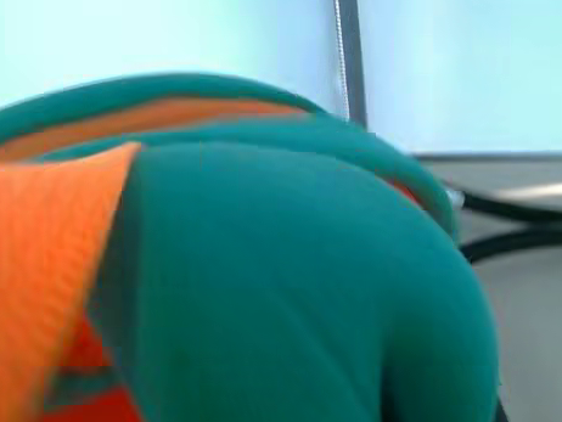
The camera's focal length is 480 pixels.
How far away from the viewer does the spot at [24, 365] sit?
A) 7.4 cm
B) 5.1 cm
B
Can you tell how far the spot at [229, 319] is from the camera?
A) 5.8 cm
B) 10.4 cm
A
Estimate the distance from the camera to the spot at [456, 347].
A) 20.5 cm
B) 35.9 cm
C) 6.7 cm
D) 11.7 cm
C
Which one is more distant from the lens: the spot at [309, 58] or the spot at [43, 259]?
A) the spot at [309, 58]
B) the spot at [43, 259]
A
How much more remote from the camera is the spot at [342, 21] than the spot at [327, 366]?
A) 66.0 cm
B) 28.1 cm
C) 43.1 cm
A
